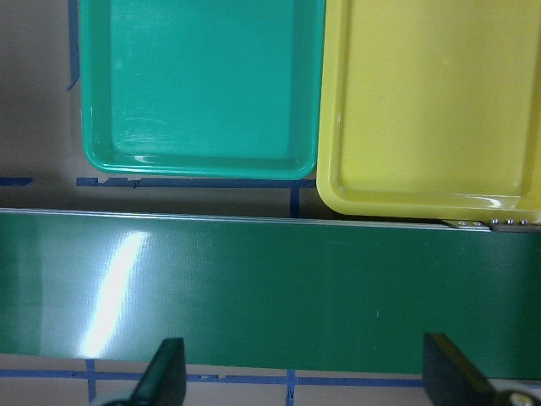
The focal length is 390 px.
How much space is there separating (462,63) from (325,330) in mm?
312

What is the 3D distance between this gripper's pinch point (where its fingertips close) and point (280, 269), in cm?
22.0

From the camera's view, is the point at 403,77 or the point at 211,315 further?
the point at 403,77

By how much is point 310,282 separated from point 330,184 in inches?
4.02

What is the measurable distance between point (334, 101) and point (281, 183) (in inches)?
4.13

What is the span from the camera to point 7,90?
437mm

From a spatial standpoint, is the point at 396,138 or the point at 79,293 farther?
the point at 396,138

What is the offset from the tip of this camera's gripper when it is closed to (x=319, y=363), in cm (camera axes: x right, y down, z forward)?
(3.6, 10.2, 23.1)

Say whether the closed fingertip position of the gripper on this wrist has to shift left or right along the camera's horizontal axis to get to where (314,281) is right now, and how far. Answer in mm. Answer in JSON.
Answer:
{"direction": "right", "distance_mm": 29}

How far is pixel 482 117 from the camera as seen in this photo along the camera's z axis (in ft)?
1.384

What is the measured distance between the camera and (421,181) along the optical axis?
433 millimetres

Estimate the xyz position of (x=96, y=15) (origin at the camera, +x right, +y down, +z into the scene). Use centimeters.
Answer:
(-18.2, -19.5, 40.7)

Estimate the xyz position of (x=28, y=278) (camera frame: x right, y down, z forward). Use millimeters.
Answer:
(-243, 75, 390)

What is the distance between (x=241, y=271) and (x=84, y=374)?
0.265 metres

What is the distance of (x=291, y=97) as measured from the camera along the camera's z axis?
0.425 metres

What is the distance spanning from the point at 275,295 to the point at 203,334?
82 millimetres

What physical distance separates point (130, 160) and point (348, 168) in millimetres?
239

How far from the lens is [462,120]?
1.387 feet

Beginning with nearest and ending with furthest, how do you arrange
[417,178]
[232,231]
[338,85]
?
[232,231] → [338,85] → [417,178]

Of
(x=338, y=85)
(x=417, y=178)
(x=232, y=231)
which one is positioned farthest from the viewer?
(x=417, y=178)

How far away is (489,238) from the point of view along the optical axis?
1.213 feet

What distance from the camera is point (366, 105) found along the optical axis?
42.3cm

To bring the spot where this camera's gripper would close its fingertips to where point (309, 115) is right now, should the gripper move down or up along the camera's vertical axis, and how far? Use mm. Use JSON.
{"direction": "up", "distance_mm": 149}

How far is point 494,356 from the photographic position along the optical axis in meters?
0.383

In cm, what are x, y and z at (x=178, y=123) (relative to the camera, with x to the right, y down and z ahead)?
(-10.3, -8.7, 43.3)

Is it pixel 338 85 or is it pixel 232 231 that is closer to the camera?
pixel 232 231

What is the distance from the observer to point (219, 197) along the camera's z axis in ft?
1.459
